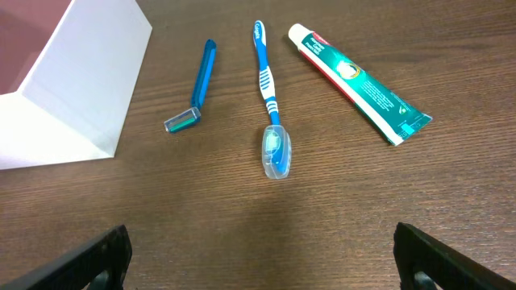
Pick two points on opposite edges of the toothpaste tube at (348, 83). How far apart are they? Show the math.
Real size ~ 12.7 cm
Edges: (296, 45), (415, 132)
Size in the image = sqrt((415 - 296)**2 + (132 - 45)**2) = 147 px
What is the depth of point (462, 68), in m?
0.212
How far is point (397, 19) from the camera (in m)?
0.256
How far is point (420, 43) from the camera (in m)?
0.235
